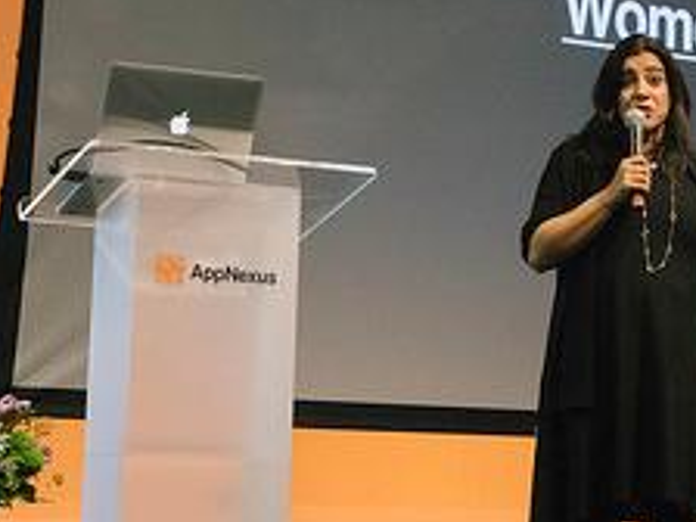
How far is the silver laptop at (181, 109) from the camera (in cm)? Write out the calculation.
Edges: (104, 95), (259, 115)
Actual size ≈ 26.1 cm
Apparent size = √((259 - 104)² + (115 - 95)²) = 156 px
Focal length ≈ 2310 px
Distance = focal length · actual size / apparent size = 2310 · 26.1 / 156 = 386.5 cm
